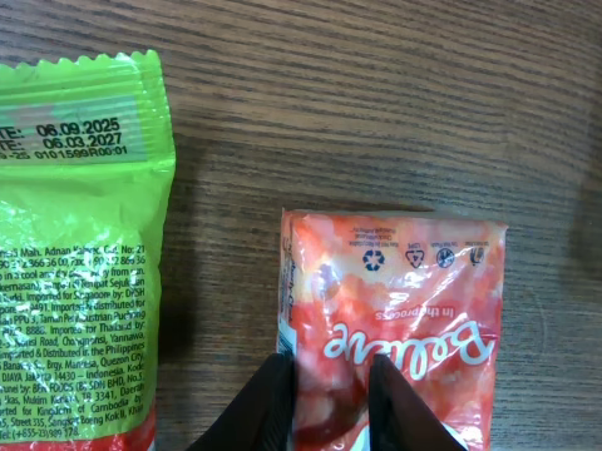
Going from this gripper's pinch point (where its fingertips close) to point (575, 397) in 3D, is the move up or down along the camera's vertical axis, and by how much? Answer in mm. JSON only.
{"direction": "down", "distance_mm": 28}

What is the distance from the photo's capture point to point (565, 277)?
0.134m

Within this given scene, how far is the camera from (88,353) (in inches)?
3.36

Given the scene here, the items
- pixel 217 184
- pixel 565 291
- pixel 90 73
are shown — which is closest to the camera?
pixel 90 73

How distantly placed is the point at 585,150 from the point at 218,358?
136 millimetres

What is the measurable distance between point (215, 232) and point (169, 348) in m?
0.032

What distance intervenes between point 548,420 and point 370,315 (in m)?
0.100

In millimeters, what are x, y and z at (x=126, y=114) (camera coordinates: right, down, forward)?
(-34, -22, 83)

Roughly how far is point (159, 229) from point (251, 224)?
2.4 cm

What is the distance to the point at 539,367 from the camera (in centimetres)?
13.4

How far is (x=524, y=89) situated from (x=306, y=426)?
0.119 metres

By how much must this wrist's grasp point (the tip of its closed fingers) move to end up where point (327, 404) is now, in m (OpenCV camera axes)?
(0.000, 0.004, -0.007)

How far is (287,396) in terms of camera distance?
0.282 ft

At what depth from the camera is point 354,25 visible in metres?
0.112

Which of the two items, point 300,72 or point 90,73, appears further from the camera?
point 300,72

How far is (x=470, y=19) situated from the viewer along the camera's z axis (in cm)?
12.0

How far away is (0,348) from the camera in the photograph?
0.083 m

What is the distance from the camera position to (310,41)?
110 millimetres

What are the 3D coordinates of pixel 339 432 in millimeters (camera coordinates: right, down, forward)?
(8, 45, 88)

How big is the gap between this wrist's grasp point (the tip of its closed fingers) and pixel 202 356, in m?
0.035

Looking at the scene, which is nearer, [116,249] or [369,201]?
[116,249]

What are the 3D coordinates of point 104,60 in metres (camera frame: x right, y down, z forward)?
(-0.035, -0.030, 0.075)

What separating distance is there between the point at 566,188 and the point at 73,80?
143mm

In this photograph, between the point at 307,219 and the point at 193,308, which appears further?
the point at 193,308

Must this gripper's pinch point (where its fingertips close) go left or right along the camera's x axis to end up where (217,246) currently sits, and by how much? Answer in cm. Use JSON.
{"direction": "left", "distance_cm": 2.8}

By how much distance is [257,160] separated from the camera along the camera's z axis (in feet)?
0.357

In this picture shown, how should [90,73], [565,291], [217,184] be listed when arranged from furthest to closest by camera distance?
[565,291]
[217,184]
[90,73]
